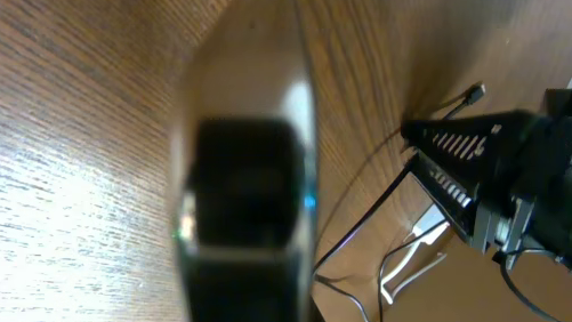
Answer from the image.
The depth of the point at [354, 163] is 27.2 centimeters.
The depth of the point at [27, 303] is 14.5 centimeters.
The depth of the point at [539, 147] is 22.3 centimeters.
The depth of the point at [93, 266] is 15.7 centimeters.
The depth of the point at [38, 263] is 13.7 centimeters.
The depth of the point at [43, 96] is 10.6 centimeters.
